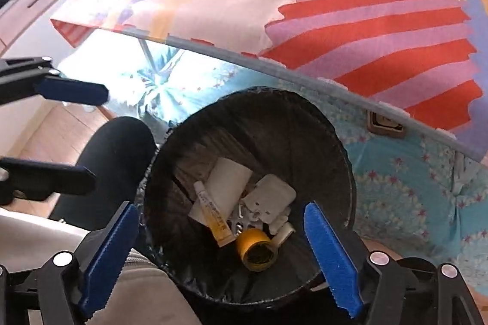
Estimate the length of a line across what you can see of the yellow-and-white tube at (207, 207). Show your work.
Physical size ≈ 9.2 cm
Edge pixels: (194, 184), (228, 243)
Size in the image = √((228 - 194)² + (243 - 184)²) = 68 px
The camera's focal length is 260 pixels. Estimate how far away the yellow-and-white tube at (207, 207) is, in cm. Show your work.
Distance from the camera = focal length · physical size / size in the image = 260 · 9.2 / 68 = 35.2 cm
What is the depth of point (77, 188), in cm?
11.5
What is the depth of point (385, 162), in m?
0.373
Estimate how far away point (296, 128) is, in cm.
29.2
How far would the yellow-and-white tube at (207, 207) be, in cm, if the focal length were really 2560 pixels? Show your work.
Distance from the camera = focal length · physical size / size in the image = 2560 · 9.2 / 68 = 346.4 cm
